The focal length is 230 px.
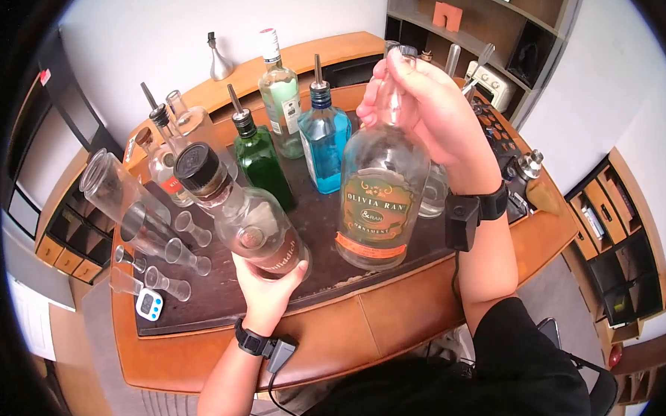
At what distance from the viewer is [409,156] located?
207 mm

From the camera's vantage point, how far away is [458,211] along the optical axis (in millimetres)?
181

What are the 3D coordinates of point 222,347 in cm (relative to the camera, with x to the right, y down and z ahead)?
(-20.8, 25.1, 32.8)

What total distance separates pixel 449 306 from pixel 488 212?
0.22 m

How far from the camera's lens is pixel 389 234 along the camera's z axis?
220 mm

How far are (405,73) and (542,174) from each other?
0.61 metres

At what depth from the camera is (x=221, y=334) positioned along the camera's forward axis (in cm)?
34.4

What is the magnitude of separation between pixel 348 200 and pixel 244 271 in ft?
0.59

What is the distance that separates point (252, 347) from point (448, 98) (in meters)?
0.38

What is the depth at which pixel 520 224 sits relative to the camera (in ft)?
1.29

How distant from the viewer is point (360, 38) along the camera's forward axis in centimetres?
133.1

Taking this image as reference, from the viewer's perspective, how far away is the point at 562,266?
928mm

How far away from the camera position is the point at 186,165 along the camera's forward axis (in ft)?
0.42

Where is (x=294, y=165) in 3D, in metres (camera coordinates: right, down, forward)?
(-0.090, -0.098, 0.527)

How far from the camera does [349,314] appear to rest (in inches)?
13.98

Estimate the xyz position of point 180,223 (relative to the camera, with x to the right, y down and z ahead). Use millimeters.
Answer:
(-297, 28, 372)
